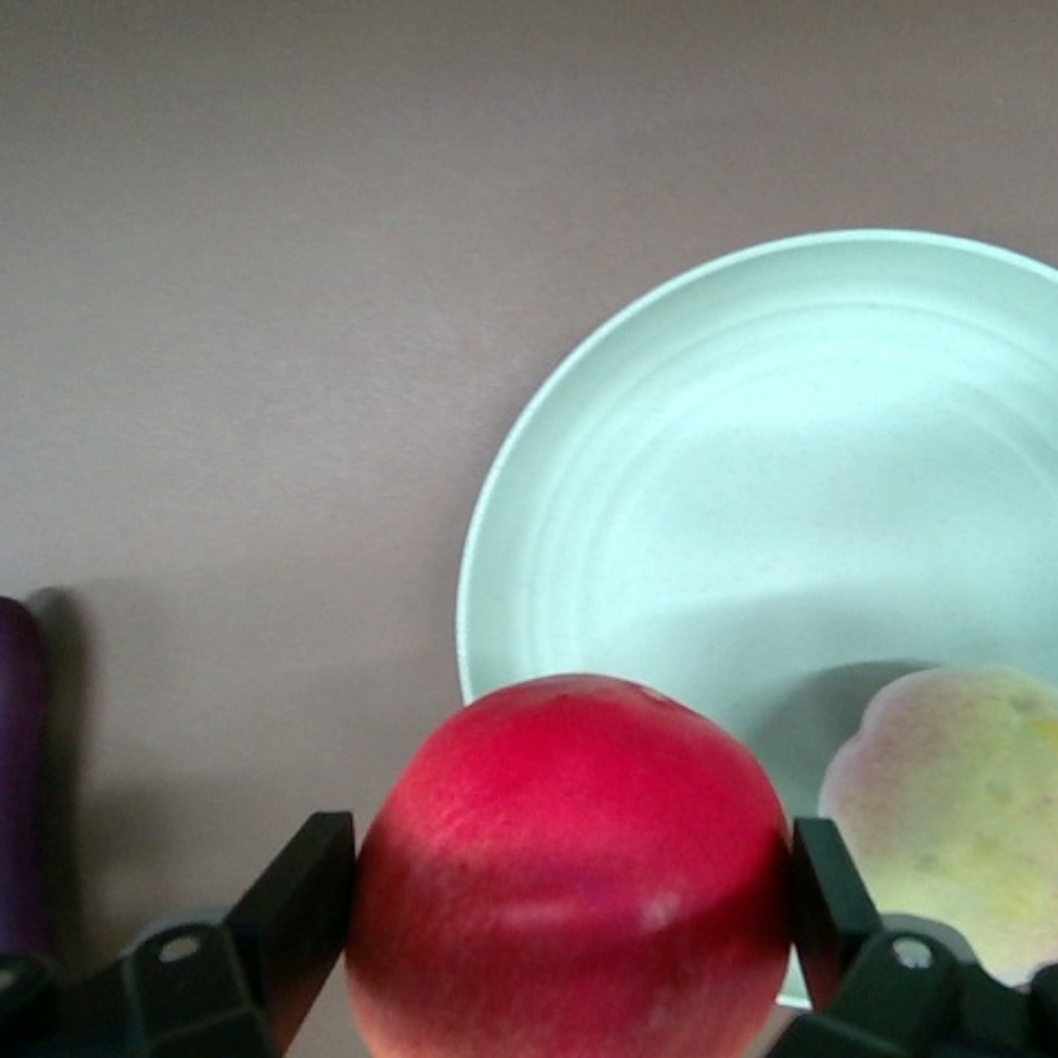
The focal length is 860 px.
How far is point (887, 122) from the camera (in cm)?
24.8
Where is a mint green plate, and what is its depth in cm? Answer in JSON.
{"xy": [847, 461], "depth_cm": 25.8}
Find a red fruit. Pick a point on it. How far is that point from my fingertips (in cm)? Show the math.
Where the fingertips would meet: at (579, 843), depth ≈ 16.4 cm
Red fruit: at (574, 869), depth ≈ 12.2 cm
Ahead = object depth - fingertip depth = 12.2 - 16.4 = -4.2 cm
Right of the fingertips ≈ 0.2 cm
Down from the fingertips ≈ -1.1 cm
Distance = √(ahead² + right² + down²) = √((-4.2)² + 0.2² + (-1.1)²) = 4.3 cm
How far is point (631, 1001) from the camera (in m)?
0.118
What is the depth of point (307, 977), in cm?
13.0
